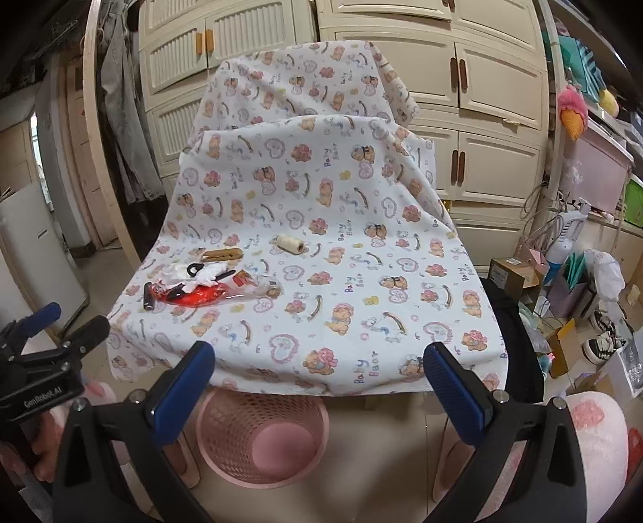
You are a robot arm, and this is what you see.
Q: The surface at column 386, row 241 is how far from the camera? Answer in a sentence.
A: I'd say 40.3 cm.
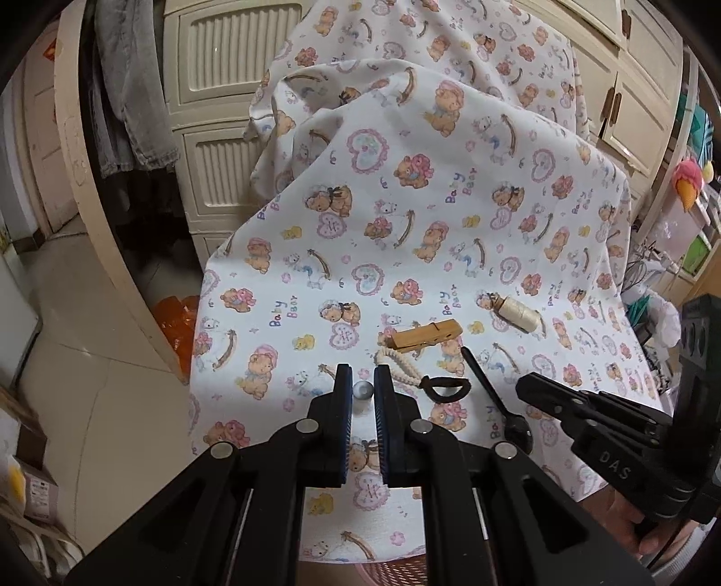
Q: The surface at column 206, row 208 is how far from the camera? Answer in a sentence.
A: I'd say 50.1 cm.
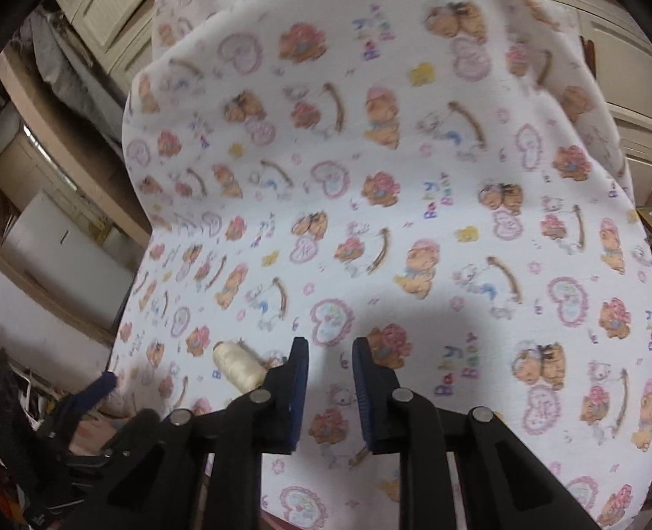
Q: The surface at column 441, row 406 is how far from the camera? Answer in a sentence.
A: I'd say 12.1 cm.
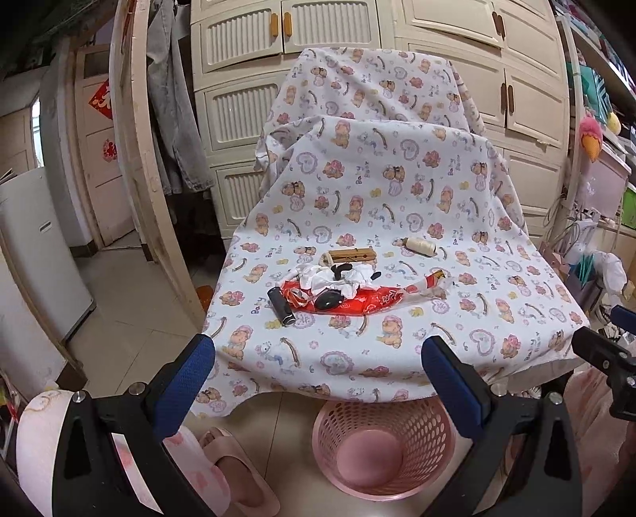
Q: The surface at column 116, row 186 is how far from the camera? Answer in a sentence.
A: I'd say 153.1 cm.
